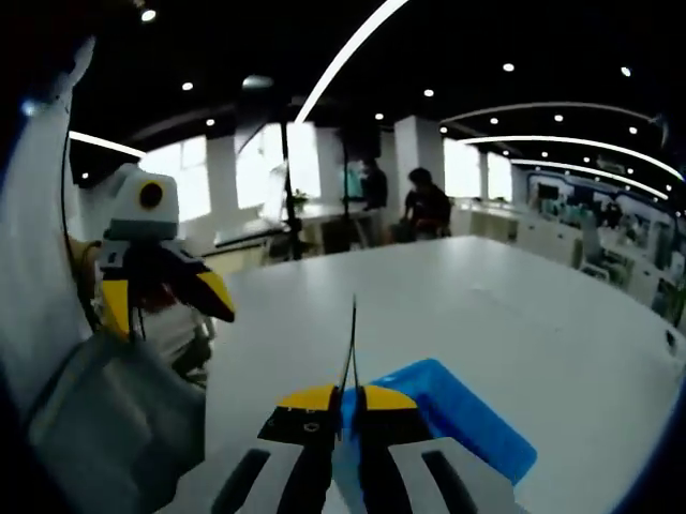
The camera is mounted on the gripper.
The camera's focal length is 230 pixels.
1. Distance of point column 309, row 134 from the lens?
3688 mm.
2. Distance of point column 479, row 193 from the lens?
4626 mm.
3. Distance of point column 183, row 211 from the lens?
3463 mm.
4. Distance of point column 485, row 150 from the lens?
4304 mm.
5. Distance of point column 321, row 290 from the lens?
540 mm.
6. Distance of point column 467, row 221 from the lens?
2713 mm.
